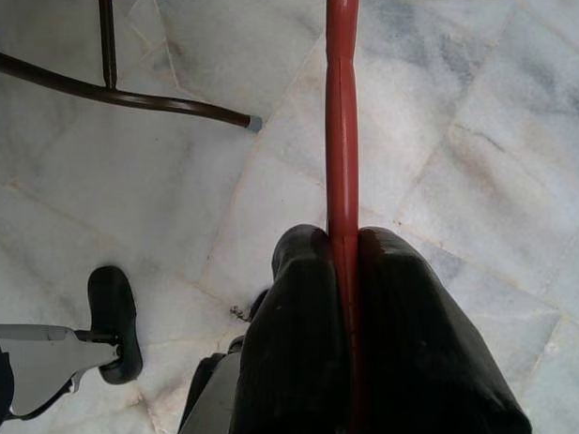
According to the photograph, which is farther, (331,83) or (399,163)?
(399,163)

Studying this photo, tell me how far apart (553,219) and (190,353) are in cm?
65.5

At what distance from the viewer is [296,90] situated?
62.5cm

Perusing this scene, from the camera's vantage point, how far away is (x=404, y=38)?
630 millimetres

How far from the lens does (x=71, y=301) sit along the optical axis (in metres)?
0.619

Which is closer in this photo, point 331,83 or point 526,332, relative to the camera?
point 331,83

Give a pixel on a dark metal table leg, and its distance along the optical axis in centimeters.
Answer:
[129, 97], 45.1 centimeters

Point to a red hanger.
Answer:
[341,107]

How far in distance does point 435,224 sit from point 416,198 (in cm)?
5.6

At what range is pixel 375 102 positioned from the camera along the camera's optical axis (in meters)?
0.627

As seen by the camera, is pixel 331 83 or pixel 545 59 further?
pixel 545 59

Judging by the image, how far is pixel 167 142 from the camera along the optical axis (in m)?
0.626

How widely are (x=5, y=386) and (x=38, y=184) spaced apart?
1.308 feet

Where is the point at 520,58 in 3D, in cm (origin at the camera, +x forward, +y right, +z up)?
(64.2, 39.4, 27.1)

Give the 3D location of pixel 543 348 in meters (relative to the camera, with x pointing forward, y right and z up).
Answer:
(0.653, 0.439, -0.227)

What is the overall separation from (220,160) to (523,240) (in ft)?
1.749

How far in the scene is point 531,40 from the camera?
64.3cm

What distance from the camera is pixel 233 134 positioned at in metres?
0.627

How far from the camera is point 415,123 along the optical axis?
63.1 cm
